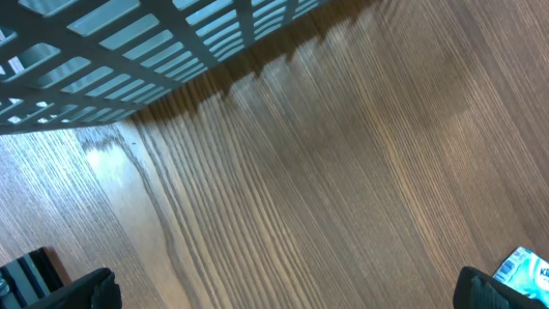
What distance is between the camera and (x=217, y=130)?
0.344 meters

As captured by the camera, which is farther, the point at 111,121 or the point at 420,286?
the point at 420,286

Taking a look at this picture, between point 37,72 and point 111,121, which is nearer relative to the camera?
point 37,72

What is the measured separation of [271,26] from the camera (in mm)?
292

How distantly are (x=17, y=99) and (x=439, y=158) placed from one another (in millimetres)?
341

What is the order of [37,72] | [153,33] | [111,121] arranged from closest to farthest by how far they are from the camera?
[37,72] → [153,33] → [111,121]

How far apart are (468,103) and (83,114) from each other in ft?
1.139

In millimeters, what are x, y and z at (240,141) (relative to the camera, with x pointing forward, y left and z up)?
(343, 34, 13)

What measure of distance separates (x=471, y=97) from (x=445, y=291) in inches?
8.03

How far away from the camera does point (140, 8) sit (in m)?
0.139

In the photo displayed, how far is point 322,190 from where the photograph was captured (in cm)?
34.2

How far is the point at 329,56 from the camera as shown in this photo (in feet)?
1.119

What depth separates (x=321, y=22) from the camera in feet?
1.120

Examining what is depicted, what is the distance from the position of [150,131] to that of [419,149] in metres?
0.274

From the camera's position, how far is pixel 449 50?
0.339 meters

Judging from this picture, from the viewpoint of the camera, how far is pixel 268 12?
24.1 centimetres

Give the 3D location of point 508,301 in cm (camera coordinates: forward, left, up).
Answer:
(6.9, -5.1, -3.2)
